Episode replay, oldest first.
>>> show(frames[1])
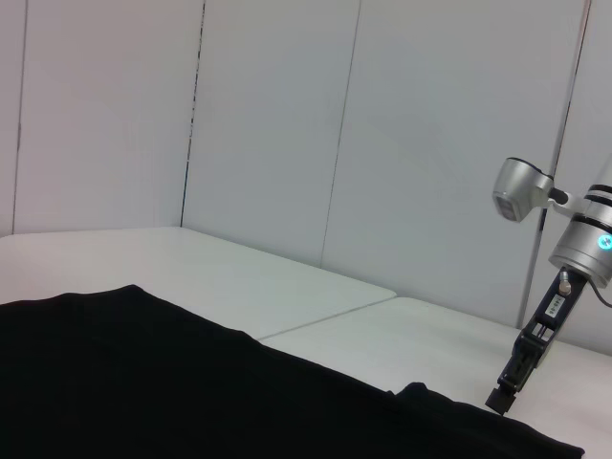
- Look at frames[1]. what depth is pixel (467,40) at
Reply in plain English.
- Pixel (467,40) is at a depth of 37.5 in.
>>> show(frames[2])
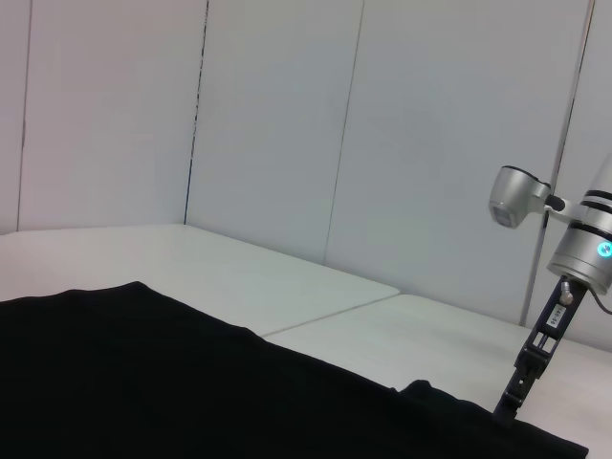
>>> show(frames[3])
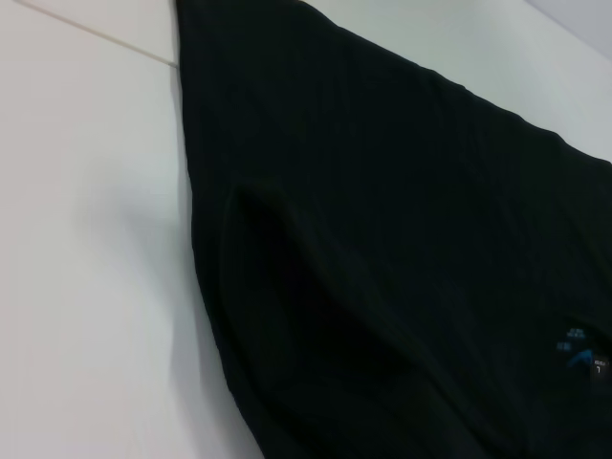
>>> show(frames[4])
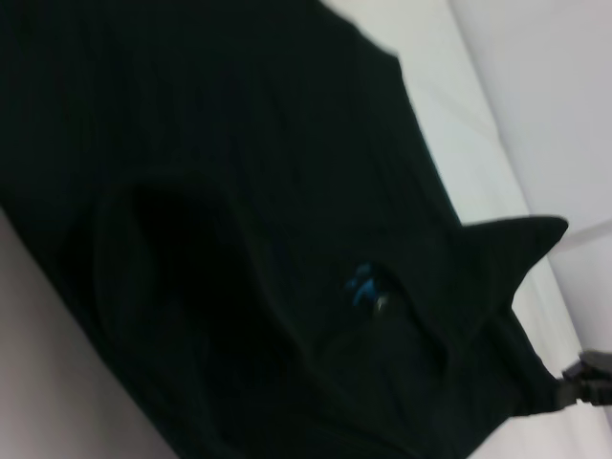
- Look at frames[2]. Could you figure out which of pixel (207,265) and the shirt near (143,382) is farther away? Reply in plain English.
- Looking at pixel (207,265) and the shirt near (143,382), the one further back is pixel (207,265).
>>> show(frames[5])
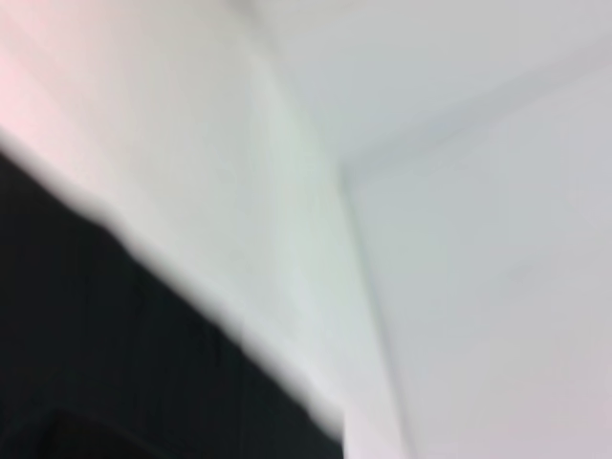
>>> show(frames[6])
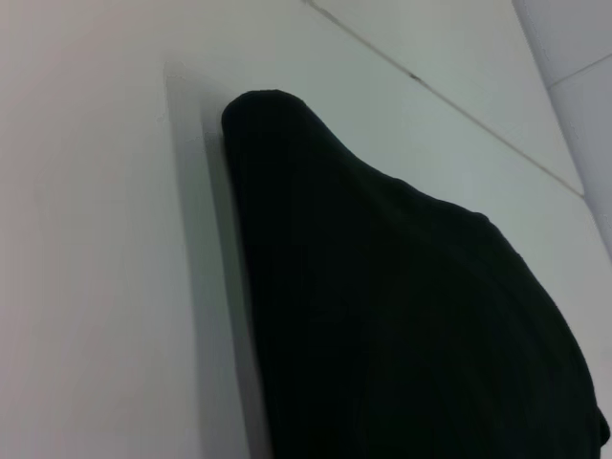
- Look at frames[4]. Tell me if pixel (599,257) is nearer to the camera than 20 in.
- no
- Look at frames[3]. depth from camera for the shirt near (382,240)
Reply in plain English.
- The shirt near (382,240) appears at a camera distance of 13.3 in.
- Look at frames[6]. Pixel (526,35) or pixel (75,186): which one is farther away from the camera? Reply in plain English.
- Of pixel (526,35) and pixel (75,186), the one sitting further away is pixel (526,35).
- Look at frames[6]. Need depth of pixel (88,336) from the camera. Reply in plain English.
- The camera is separated from pixel (88,336) by 6.4 in.
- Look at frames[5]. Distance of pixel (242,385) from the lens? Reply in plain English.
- By my estimate, pixel (242,385) is 19.7 in from the camera.
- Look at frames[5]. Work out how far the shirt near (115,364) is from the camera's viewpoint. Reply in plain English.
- The shirt near (115,364) has a depth from the camera of 13.5 in.
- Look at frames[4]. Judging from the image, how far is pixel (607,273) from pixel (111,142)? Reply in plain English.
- distance from pixel (607,273) to pixel (111,142) is roughly 33.5 in
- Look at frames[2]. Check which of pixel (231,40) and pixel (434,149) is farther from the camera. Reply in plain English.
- Seen from the camera, of pixel (231,40) and pixel (434,149) the further one is pixel (231,40).
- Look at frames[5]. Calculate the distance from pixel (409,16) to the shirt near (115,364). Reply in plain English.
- From pixel (409,16) to the shirt near (115,364) it is 35.0 in.
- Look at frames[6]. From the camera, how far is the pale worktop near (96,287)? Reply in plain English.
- The pale worktop near (96,287) sits 6.8 in from the camera.
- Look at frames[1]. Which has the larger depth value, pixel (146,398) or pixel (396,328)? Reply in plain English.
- Looking at pixel (146,398) and pixel (396,328), the one further back is pixel (396,328).
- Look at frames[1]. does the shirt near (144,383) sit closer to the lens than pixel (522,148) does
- yes
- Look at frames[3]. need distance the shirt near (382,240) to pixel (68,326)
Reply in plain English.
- A straight line from the shirt near (382,240) to pixel (68,326) would be 7.4 in long.
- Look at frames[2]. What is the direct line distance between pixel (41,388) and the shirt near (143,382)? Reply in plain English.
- The 3D distance between pixel (41,388) and the shirt near (143,382) comes to 3.4 in.
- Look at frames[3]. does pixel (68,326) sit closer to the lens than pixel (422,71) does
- yes
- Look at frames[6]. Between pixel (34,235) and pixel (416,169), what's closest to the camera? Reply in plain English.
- Looking at pixel (34,235) and pixel (416,169), what sits nearer the lens is pixel (34,235).
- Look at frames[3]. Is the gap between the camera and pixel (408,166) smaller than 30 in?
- yes
